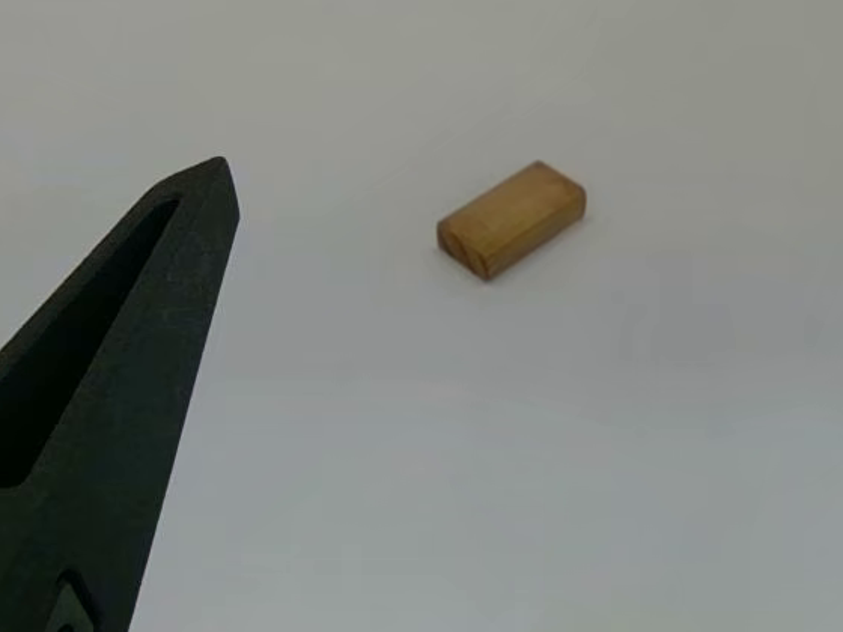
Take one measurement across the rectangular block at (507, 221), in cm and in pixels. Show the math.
True size ~ 5.9 cm
Opposite edges: (453, 258), (570, 180)
Size in pixels = sqrt((570 - 453)**2 + (258 - 180)**2) = 141 px
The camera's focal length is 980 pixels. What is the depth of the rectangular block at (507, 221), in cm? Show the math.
Depth = focal length * true size / size in pixels = 980 * 5.9 / 141 = 41.0 cm
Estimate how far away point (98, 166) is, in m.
0.425
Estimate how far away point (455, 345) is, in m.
0.355
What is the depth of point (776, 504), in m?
0.308
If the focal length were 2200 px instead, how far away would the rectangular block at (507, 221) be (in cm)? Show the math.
Depth = focal length * true size / size in pixels = 2200 * 5.9 / 141 = 92.1 cm
